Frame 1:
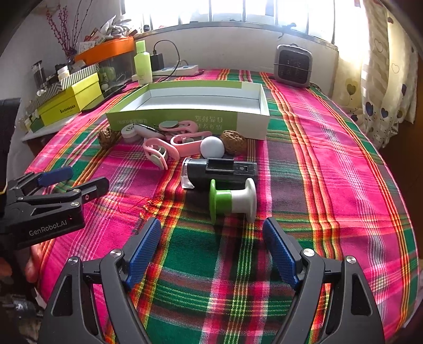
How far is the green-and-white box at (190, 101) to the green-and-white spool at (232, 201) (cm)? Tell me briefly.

24.1 centimeters or so.

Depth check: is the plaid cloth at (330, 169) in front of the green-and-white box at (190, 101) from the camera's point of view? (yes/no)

Yes

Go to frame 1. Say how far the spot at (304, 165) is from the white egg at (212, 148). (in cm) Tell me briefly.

I get 10.7 centimeters.

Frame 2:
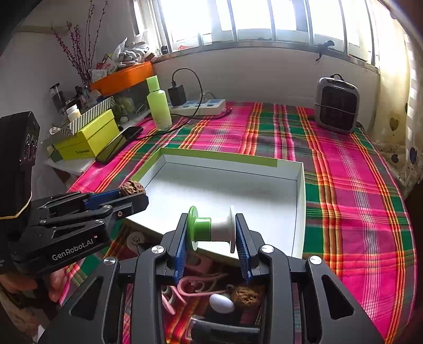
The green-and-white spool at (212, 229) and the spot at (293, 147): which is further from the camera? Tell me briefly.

the spot at (293, 147)

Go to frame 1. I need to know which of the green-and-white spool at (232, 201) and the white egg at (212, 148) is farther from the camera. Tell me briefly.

The white egg is the more distant one.

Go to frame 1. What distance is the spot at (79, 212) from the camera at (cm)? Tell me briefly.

8.5 centimeters or so.

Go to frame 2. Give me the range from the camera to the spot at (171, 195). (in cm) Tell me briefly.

Roughly 24.2 centimeters.

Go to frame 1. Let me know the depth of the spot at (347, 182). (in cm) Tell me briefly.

Somewhere near 14.1 centimeters.

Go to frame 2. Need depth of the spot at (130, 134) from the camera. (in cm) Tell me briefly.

I'd say 41.8 centimeters.

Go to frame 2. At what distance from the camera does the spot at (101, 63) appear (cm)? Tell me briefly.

That's 41.4 centimeters.

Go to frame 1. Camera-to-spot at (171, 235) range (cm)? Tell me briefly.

Around 11.7 centimeters.

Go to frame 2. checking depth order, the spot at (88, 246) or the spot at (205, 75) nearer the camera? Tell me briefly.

The spot at (88, 246) is nearer the lens.

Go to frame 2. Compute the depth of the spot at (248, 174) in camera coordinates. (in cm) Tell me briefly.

I'd estimate 24.7 centimeters.

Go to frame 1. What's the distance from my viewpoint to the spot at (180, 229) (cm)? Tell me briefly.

12.0 centimeters, roughly.

